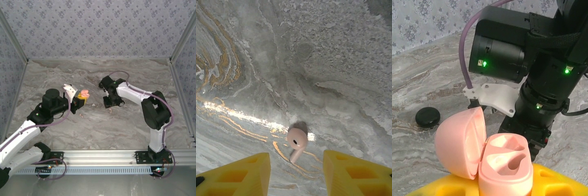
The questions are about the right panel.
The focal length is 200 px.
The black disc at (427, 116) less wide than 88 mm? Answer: yes
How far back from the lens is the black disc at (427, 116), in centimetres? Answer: I'd estimate 39.7 cm.
